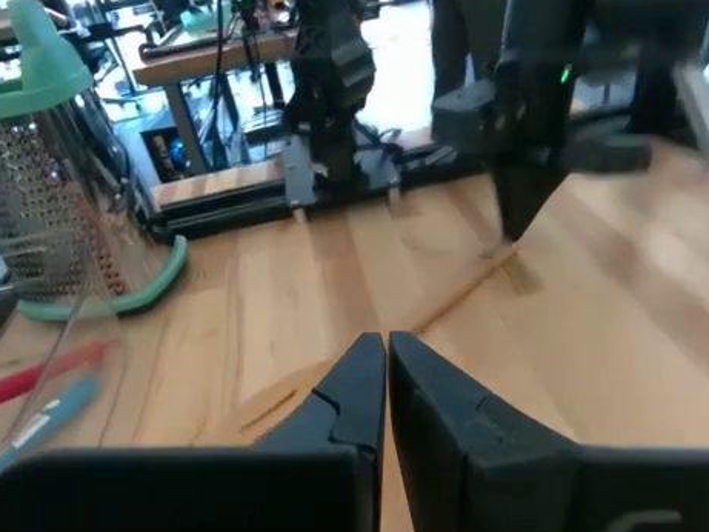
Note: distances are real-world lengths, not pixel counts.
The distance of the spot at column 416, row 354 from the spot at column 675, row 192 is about 19.2 inches.
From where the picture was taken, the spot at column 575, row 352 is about 13.1 inches away.
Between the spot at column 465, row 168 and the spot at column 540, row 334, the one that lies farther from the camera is the spot at column 465, row 168.
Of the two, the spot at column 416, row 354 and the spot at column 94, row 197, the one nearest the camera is the spot at column 416, row 354.
